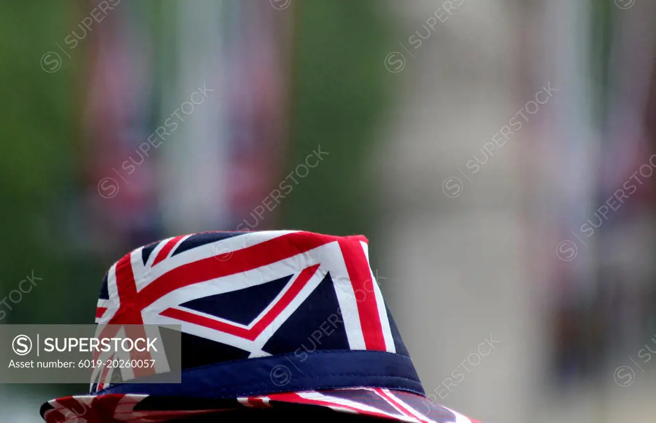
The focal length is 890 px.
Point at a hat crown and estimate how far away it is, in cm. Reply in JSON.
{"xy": [252, 297], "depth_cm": 54.8}
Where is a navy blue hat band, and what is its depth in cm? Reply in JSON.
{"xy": [286, 376], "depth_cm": 51.7}
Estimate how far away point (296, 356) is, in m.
0.527
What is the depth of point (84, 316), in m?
0.806
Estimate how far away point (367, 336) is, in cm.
55.5
